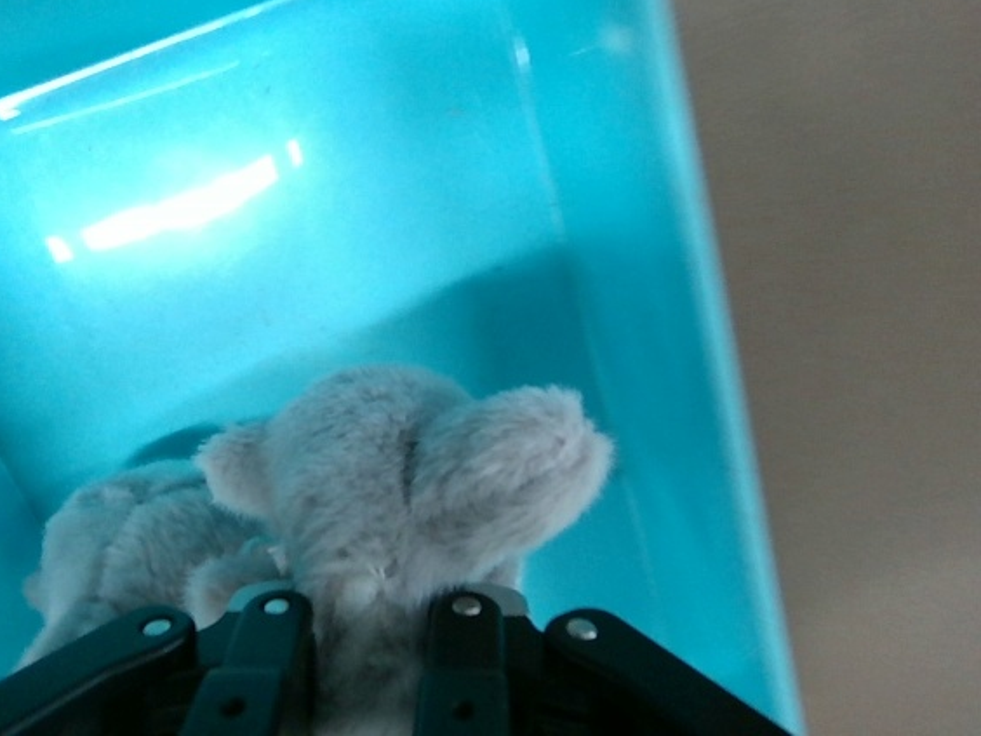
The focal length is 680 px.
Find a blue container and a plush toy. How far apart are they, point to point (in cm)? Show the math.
Blue container: at (206, 153), depth: about 21.7 cm
Plush toy: at (402, 491), depth: about 13.0 cm
Gap across the image: about 11.0 cm
Depth gap = 21.7 - 13.0 = 8.7 cm
Distance = sqrt(gap across the image^2 + depth gap^2) = sqrt(11.0^2 + 8.7^2) = 14.0 cm
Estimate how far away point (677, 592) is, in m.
0.238
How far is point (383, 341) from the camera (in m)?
0.237
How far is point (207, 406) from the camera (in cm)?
24.3
